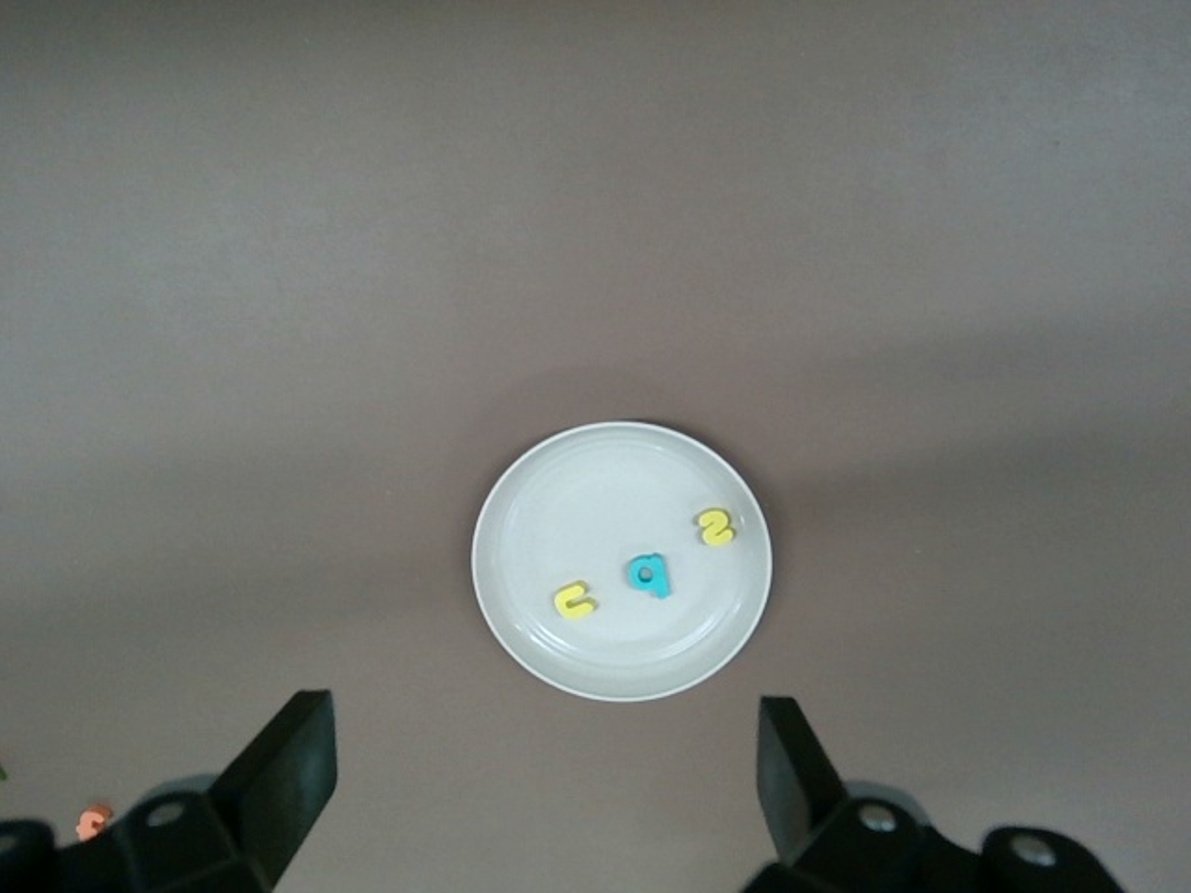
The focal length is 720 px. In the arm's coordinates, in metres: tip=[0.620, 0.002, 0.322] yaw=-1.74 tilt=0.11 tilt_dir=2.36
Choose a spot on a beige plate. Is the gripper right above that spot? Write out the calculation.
Beige plate: pixel (598, 486)
Going straight down, the gripper lands at: (608, 441)
Offset right in the picture ~ -0.008 m
Offset up in the picture ~ -0.032 m
Picture right, in the arm's axes = (cos(yaw), sin(yaw)) = (cos(-1.74), sin(-1.74)) = (-0.168, -0.986)
Picture up, in the arm's axes = (-sin(yaw), cos(yaw)) = (0.986, -0.168)
Move = offset right * picture right + offset up * picture up = -0.008 * (-0.168, -0.986) + (-0.032) * (0.986, -0.168) = (-0.030, 0.013) m
Goal = tip + move = (0.620, 0.002) + (-0.030, 0.013) = (0.590, 0.015) m
Length of the move = sqrt((-0.030)**2 + 0.013**2) = 0.033 m
Lined up (within 0.02 m)? 0.033 >= 0.02, so no
